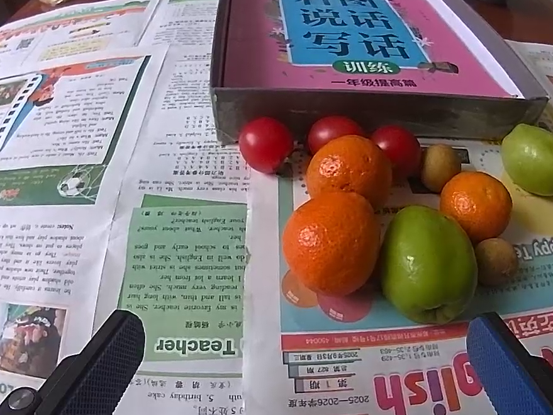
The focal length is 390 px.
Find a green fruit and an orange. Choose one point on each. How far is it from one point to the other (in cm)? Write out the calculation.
Green fruit: pixel (428, 256), depth ≈ 15.0 cm
Orange: pixel (333, 233), depth ≈ 15.1 cm
Gap in the image plane ≈ 3.9 cm
Depth gap = 15.1 - 15.0 = 0.1 cm
Total distance = sqrt(gap in the image plane^2 + depth gap^2) = sqrt(3.9^2 + 0.1^2) = 3.9 cm
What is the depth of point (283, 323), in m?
0.16
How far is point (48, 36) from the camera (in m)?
0.32
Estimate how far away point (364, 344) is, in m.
0.16
